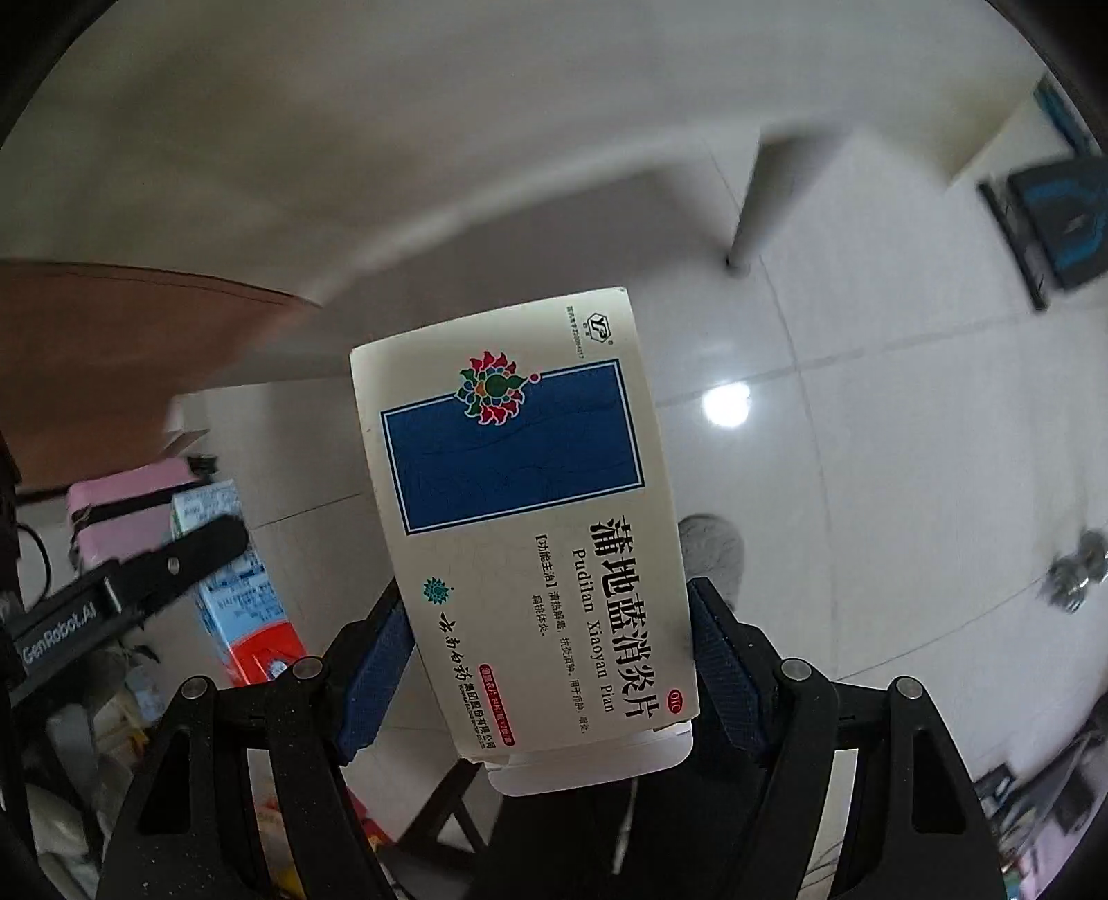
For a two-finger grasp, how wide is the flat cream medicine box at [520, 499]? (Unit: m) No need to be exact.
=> 0.07m
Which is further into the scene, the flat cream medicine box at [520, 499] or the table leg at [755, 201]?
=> the table leg
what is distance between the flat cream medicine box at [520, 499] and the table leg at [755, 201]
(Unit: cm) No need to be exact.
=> 42cm
